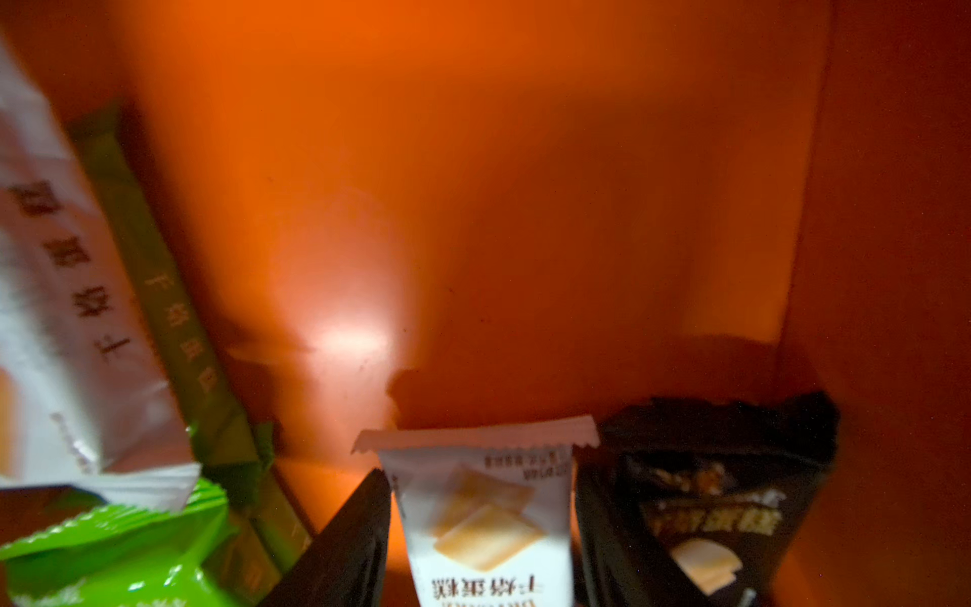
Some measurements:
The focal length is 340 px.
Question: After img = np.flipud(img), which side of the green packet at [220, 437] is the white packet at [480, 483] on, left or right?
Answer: right

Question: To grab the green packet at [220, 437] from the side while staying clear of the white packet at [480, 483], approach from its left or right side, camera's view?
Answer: left

